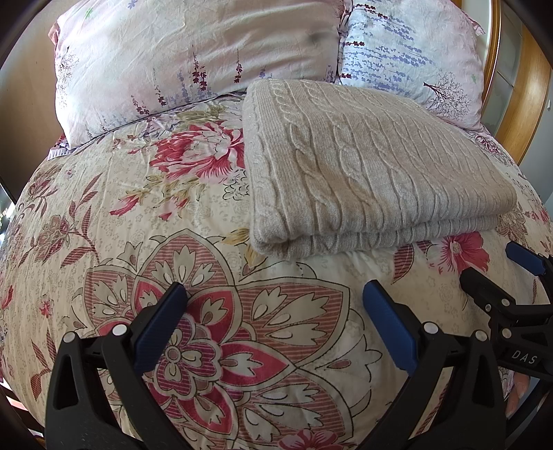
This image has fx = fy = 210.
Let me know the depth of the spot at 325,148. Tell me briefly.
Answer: It's about 0.122m away.
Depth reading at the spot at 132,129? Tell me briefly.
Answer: About 0.241m.
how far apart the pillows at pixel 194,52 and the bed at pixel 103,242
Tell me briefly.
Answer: Estimated: 0.254m.
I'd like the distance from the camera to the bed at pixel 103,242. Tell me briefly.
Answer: 0.134m, roughly.
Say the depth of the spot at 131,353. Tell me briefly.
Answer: Close to 0.053m.
